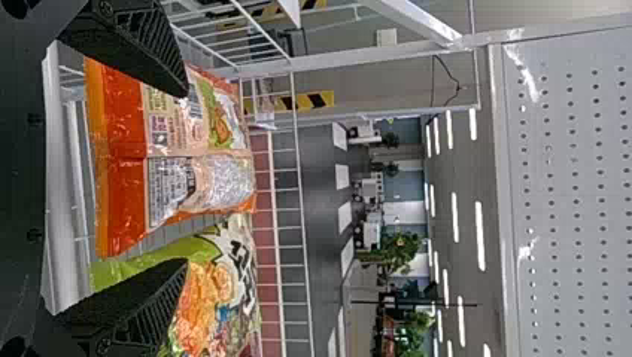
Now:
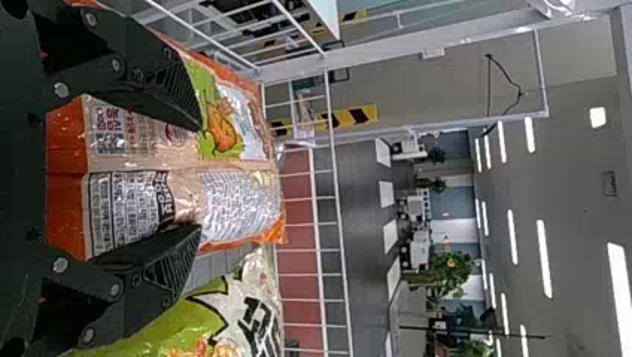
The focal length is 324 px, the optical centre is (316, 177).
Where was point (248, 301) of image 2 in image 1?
[233, 243]
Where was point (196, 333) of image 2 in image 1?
[204, 256]
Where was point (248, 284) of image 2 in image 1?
[232, 232]
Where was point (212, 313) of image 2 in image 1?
[212, 245]
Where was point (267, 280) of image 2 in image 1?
[245, 231]
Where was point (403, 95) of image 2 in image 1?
[358, 83]
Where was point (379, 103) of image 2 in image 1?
[337, 90]
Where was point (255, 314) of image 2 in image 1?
[239, 251]
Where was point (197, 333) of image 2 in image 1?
[205, 256]
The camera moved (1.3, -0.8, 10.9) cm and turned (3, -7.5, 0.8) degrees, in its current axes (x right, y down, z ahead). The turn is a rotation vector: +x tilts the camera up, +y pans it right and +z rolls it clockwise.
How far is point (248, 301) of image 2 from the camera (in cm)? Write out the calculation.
Same point in image 1: (233, 243)
Lens distortion: small
Corrected for the turn = (233, 243) rotated by (-3, 7.5, -0.8) degrees = (277, 260)
Parallax in y = 260 - 301 = -41 px
Pixels from centre = 260 - 177 = 83 px
Depth = (focal length * move down - pixels from centre * move ahead) / parallax = (324 * (-0.8) - 83 * 10.9) / (-41) = (-259.2 - 904.7) / (-41) = -1163.9 / (-41) = 28.4 cm
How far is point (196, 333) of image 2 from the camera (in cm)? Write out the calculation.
Same point in image 1: (204, 256)
Lens distortion: small
Corrected for the turn = (204, 256) rotated by (-3, 7.5, -0.8) degrees = (250, 272)
Parallax in y = 272 - 333 = -61 px
Pixels from centre = 272 - 177 = 95 px
Depth = (focal length * move down - pixels from centre * move ahead) / parallax = (324 * (-0.8) - 95 * 10.9) / (-61) = (-259.2 - 1035.5) / (-61) = -1294.7 / (-61) = 21.2 cm
